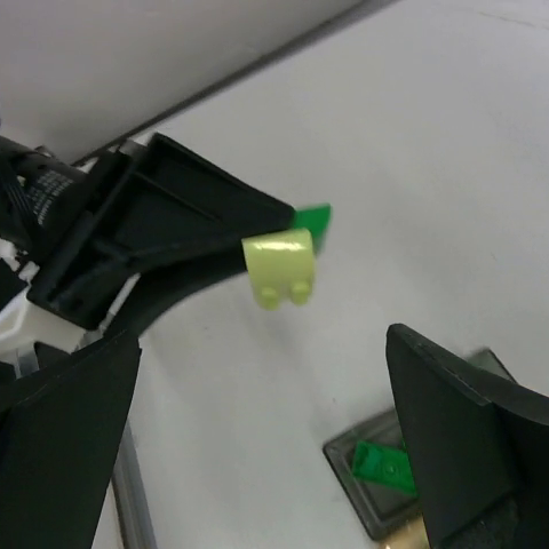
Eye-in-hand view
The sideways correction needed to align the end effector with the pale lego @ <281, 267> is 0.3 inches to the right.
